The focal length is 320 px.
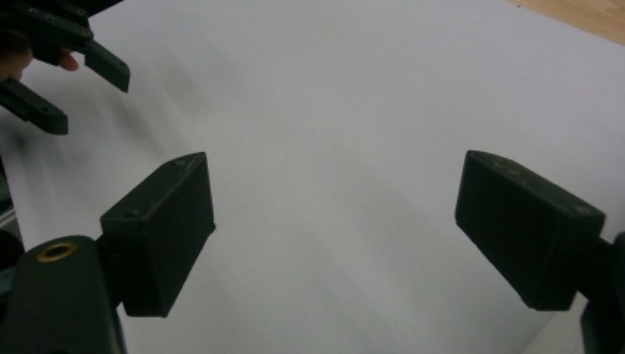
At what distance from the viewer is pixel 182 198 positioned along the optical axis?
0.08 m

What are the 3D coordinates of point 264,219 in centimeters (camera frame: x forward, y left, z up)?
(24.1, 3.5, -3.1)

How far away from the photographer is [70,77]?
37.8 cm

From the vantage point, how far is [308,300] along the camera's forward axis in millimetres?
205

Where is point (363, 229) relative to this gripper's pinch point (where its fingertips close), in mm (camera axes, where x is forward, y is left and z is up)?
(112, -27, -28)

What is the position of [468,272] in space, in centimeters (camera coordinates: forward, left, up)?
(19.7, -9.7, -5.8)

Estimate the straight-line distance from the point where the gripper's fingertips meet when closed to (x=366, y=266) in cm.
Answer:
11.3

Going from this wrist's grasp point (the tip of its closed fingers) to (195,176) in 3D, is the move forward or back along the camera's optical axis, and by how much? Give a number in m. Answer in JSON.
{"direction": "back", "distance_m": 0.025}

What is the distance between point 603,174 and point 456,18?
0.20 metres

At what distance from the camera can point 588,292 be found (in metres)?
0.07

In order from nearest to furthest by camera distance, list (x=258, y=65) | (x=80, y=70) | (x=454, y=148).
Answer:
(x=454, y=148), (x=258, y=65), (x=80, y=70)

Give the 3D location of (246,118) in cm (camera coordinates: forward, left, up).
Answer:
(29.8, 6.0, 5.5)

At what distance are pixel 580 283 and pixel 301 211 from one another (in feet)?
0.59

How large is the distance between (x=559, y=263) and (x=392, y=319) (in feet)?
0.45

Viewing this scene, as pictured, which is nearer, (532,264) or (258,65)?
(532,264)

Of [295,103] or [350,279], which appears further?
[295,103]

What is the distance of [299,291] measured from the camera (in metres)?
0.21

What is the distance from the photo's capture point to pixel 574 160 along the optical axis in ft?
0.74

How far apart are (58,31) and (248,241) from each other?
0.21m

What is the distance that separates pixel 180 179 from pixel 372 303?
6.17 inches

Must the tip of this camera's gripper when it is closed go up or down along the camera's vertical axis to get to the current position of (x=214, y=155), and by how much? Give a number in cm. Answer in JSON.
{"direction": "up", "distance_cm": 2.8}

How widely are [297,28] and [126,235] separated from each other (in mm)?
343

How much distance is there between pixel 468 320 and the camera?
184 millimetres

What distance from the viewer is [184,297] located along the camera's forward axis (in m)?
0.22

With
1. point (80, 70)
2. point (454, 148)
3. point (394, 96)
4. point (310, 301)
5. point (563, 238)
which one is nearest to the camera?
point (563, 238)

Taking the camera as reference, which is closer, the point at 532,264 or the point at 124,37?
the point at 532,264

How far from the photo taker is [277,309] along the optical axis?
20.6cm
